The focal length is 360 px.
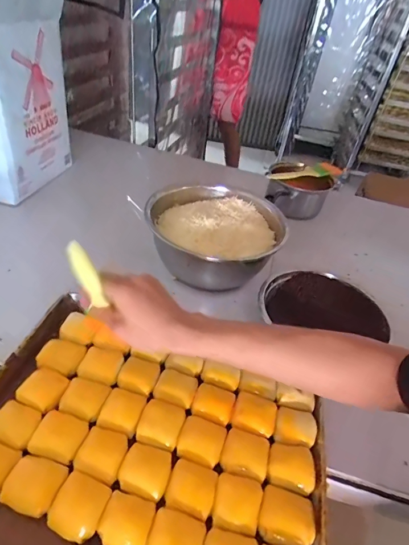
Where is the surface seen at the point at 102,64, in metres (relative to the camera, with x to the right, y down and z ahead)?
(-0.402, -0.818, 1.404)

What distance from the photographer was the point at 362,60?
6.955 ft

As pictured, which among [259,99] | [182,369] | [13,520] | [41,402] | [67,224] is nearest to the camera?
[13,520]

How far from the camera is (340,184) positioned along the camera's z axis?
223.5 cm

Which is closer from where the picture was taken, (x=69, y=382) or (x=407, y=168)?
(x=69, y=382)

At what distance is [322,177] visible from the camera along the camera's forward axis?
2.856 ft

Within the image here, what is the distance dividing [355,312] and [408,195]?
0.974m

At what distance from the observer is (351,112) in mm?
2169

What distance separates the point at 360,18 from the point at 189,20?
40.68 inches

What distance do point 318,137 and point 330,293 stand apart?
234.3cm

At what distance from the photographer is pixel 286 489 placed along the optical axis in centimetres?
38.3

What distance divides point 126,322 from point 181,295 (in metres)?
0.224

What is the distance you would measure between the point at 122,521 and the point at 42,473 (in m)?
0.096

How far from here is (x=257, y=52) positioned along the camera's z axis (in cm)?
216.4

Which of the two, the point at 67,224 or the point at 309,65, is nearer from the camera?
the point at 67,224

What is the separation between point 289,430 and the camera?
16.81 inches

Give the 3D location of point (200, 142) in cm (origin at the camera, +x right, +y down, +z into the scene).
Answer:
(-1.8, -62.8, 172.5)

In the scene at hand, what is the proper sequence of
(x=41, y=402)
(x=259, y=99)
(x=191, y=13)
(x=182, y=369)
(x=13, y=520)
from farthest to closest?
(x=259, y=99)
(x=191, y=13)
(x=182, y=369)
(x=41, y=402)
(x=13, y=520)

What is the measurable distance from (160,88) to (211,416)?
0.925 metres

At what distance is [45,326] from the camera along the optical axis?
494 millimetres

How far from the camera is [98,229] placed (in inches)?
35.50

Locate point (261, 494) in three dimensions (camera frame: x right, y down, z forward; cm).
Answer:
(5.9, 23.2, 37.4)

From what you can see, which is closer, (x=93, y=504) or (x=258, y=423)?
(x=93, y=504)
